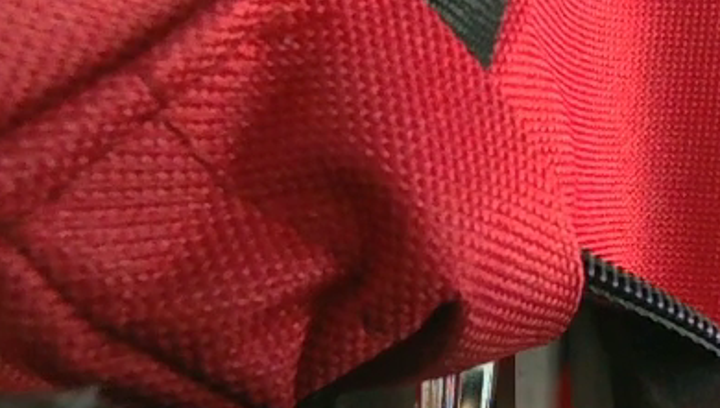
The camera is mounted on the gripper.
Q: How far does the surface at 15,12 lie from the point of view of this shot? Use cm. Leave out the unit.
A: 6.6
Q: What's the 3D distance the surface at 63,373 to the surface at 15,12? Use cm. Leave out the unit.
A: 3.0
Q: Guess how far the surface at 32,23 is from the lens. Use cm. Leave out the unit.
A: 6.6
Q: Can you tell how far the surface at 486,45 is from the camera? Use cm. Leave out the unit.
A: 8.1
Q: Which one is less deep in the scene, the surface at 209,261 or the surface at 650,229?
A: surface at 209,261
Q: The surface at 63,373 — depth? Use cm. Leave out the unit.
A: 7.2
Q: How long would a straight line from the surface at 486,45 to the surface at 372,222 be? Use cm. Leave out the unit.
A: 2.4
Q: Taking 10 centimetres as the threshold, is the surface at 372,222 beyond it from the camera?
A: No
